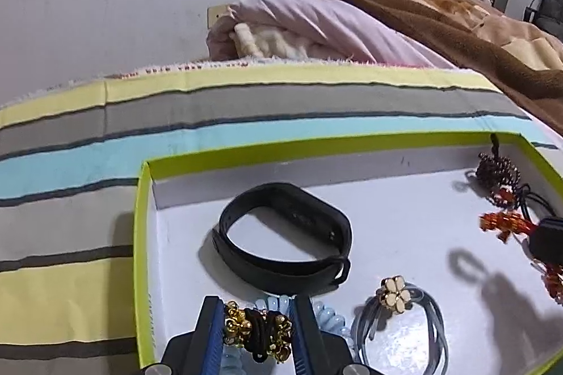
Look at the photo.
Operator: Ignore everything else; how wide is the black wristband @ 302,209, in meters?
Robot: I'd estimate 0.067 m.
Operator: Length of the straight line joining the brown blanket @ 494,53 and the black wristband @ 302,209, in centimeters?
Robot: approx 62.9 cm
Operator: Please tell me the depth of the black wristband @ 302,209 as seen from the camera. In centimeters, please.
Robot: Approximately 17.2 cm.
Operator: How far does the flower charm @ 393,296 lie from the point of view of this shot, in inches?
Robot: 5.5 in.
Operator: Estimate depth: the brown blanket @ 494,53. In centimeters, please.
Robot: Estimated at 50.6 cm.
